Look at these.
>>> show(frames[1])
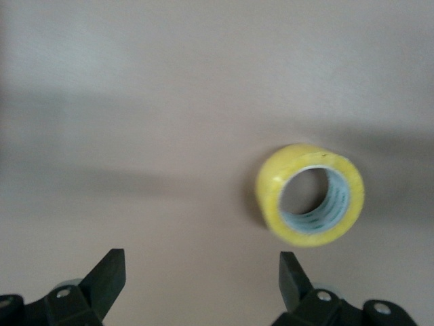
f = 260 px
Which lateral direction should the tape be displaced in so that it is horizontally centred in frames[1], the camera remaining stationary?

Left

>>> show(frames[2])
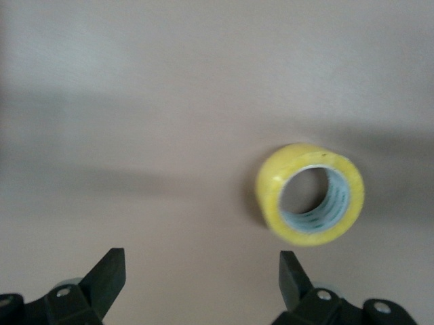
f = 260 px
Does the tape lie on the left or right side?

Right

